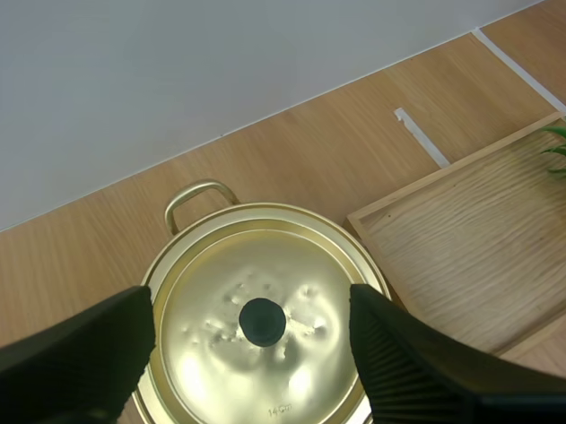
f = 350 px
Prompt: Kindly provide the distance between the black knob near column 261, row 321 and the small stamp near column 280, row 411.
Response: 5.6 centimetres

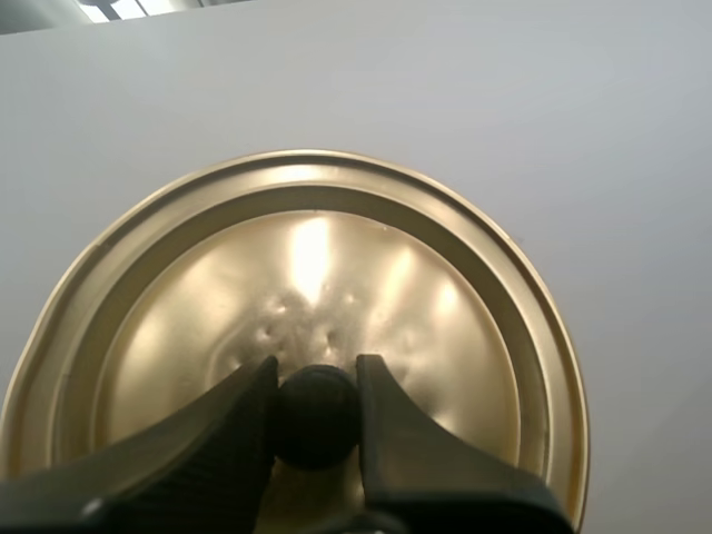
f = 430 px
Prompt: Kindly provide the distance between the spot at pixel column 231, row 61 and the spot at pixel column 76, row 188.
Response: 17.8 centimetres

